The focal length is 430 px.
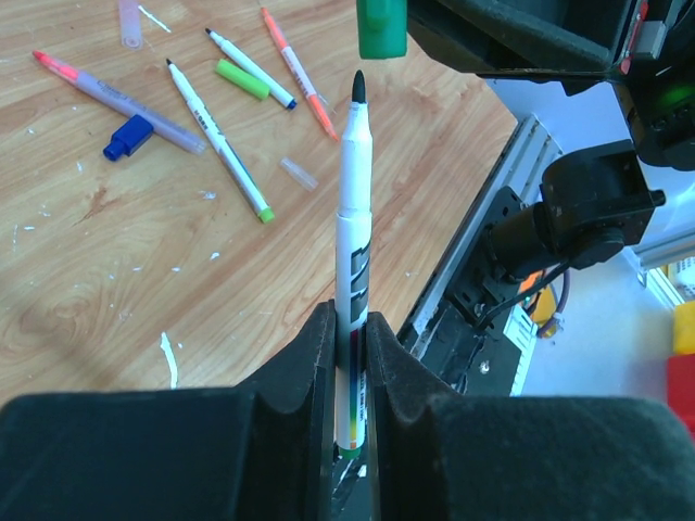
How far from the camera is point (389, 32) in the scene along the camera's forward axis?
0.106 meters

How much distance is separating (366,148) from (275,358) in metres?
0.055

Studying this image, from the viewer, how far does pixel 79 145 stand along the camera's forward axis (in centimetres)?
24.5

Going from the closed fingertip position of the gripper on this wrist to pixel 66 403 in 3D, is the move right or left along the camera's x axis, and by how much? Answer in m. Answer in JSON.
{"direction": "left", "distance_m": 0.023}

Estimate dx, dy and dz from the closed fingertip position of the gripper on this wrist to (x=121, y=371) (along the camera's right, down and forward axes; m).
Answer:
(-0.120, 0.037, 0.069)

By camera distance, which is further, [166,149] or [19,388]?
[166,149]

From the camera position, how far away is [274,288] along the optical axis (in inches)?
11.25

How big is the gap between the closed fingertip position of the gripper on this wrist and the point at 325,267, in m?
0.169

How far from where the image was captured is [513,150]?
22.03 inches

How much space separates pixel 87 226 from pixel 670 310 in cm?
79.0

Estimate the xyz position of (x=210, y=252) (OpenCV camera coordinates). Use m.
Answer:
(-0.091, -0.008, 0.269)

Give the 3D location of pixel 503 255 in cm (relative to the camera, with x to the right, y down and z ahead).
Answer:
(14.4, -0.9, 41.0)

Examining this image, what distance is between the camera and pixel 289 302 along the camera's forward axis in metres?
0.289

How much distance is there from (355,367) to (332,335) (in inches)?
0.66

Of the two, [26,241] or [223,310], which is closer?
[26,241]

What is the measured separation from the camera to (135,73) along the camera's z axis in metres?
0.282

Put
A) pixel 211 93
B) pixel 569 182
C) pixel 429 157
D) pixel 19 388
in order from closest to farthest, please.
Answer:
pixel 19 388
pixel 211 93
pixel 569 182
pixel 429 157

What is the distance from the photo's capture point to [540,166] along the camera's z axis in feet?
1.942

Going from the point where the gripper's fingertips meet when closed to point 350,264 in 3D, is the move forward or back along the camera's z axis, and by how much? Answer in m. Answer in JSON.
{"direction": "back", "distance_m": 0.032}

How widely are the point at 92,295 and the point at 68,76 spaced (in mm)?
136

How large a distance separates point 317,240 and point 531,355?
0.827 ft

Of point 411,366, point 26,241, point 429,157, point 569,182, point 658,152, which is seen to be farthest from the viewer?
point 429,157

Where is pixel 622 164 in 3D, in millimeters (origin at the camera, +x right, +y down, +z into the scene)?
(206, -77, 322)

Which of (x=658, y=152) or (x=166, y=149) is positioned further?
(x=166, y=149)

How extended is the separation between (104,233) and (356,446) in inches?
7.22

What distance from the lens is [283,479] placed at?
6.0 cm

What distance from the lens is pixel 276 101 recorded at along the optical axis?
13.63 inches
